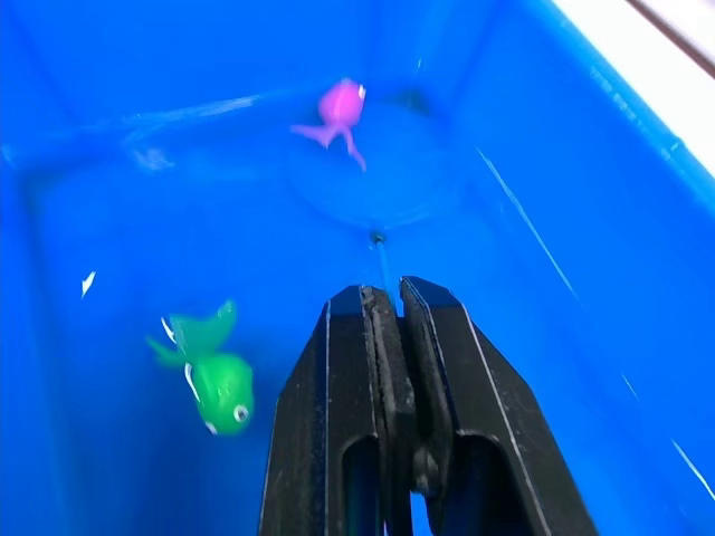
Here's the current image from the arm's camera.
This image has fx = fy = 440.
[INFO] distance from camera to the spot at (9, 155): 0.156m
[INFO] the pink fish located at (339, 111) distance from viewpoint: 0.176m
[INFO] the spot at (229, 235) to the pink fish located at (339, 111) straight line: 0.066m
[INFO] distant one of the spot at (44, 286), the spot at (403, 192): the spot at (403, 192)
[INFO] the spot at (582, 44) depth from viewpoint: 0.136m
